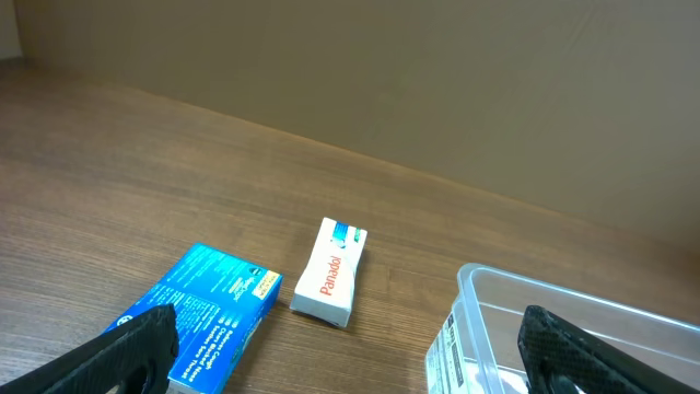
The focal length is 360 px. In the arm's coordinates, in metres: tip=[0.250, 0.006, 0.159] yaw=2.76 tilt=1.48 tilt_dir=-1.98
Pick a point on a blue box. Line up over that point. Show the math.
Blue box: pixel (222, 290)
Going straight down, the gripper lands: below the image
Gap right in the image ~ -0.057 m
Gap up in the image ~ 0.124 m
Image right, in the arm's axes = (cos(yaw), sin(yaw)) = (cos(2.76), sin(2.76)) = (-0.928, 0.372)
Image up, in the arm's axes = (-sin(yaw), cos(yaw)) = (-0.372, -0.928)
Move = gap right * image right + gap up * image up = -0.057 * (-0.928, 0.372) + 0.124 * (-0.372, -0.928) = (0.007, -0.136) m
New position = tip + move = (0.250, 0.006) + (0.007, -0.136) = (0.257, -0.130) m
Length of the move = sqrt(0.007**2 + (-0.136)**2) = 0.136 m
Lined up before the move (within 0.02 m)? 0.136 >= 0.02, so no
